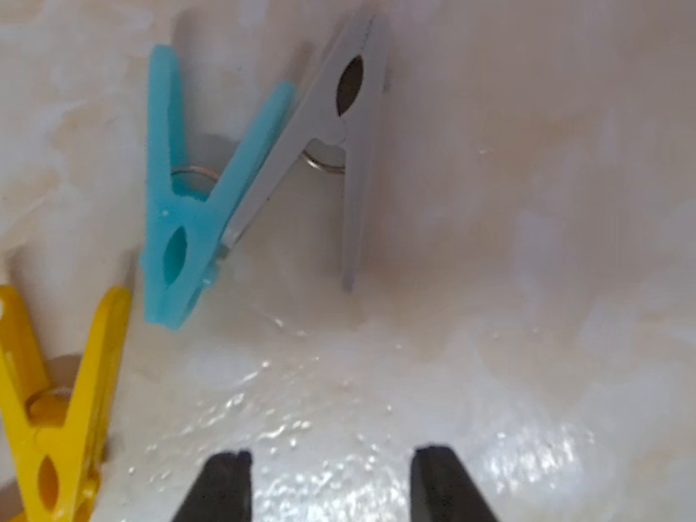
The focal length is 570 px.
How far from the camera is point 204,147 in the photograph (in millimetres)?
130

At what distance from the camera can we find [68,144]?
12.9cm

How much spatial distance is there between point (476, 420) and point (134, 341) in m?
0.08

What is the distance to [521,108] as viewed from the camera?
12.9 cm

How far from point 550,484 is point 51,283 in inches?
5.03

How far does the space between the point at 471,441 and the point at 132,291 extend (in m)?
0.09

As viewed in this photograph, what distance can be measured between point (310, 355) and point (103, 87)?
7.7cm

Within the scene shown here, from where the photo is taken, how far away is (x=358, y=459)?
14.5 centimetres

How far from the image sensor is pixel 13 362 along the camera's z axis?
131mm

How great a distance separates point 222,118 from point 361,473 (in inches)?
3.39

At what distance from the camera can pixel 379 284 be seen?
0.14m

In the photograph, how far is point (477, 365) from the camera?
14.0 cm

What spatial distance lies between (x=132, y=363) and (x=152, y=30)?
7.4 centimetres

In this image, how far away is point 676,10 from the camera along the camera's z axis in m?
0.12

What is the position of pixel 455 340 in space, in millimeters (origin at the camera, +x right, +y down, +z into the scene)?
(25, 16, 139)

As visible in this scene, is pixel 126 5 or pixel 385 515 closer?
pixel 126 5

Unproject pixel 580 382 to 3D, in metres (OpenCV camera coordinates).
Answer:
(0.054, 0.026, 0.141)

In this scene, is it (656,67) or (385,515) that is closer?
(656,67)

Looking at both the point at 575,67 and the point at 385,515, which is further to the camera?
the point at 385,515

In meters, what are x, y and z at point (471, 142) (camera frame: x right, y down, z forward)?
(0.028, -0.026, 0.130)

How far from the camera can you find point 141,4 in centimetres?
12.3
